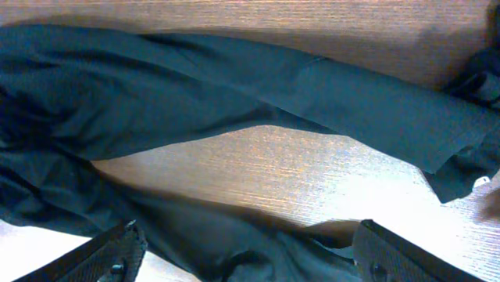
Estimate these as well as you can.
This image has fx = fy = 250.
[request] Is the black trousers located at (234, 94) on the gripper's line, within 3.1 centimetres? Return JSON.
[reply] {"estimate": true}
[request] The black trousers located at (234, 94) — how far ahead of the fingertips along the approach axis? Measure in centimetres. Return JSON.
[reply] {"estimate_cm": 19.2}
